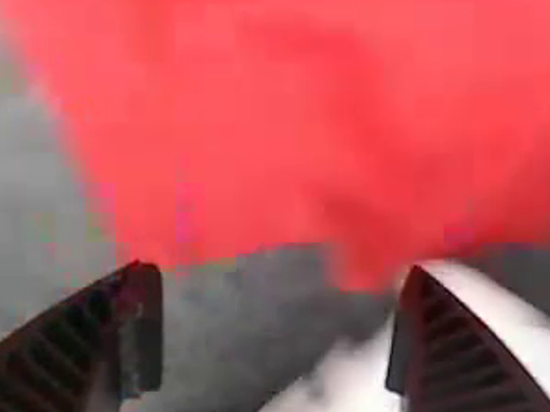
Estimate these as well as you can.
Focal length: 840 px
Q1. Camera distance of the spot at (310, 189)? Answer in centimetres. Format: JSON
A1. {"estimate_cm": 20.3}

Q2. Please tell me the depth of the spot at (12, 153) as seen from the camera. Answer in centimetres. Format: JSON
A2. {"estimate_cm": 20.4}

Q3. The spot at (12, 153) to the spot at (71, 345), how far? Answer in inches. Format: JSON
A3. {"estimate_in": 4.2}

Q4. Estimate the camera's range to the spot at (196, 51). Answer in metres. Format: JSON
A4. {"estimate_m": 0.187}

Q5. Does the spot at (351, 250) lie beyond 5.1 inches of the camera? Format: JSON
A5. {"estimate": true}

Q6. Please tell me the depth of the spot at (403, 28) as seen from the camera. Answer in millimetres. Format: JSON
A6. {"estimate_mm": 181}

